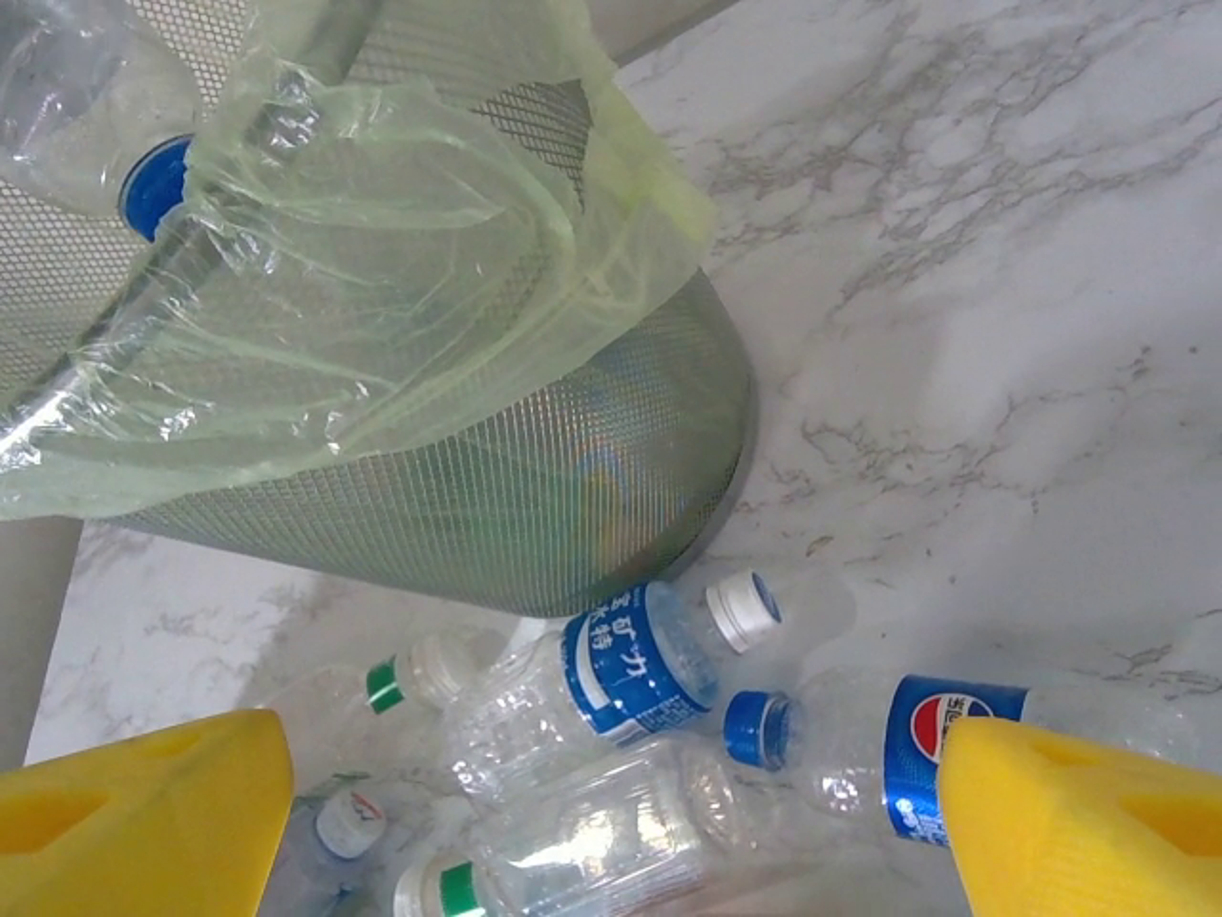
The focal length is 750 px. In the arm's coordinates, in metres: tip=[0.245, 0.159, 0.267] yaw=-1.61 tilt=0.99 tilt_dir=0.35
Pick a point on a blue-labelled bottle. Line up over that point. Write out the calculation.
Blue-labelled bottle: at (640, 669)
Going straight down, the gripper lands at: (924, 803)
Error right in the picture ≈ -0.100 m
Error up in the picture ≈ 0.052 m
Picture right, in the arm's axes = (cos(yaw), sin(yaw)) = (cos(-1.61), sin(-1.61)) = (-0.039, -0.999)
Picture up, in the arm's axes = (-sin(yaw), cos(yaw)) = (0.999, -0.039)
Move = error right · picture right + error up · picture up = -0.100 · (-0.039, -0.999) + 0.052 · (0.999, -0.039) = (0.056, 0.098) m
New position = tip + move = (0.245, 0.159) + (0.056, 0.098) = (0.301, 0.257) m
Distance to move = √(0.056² + 0.098²) = 0.113 m
Lined up already (within 0.02 m)? 0.113 ≥ 0.02, so no
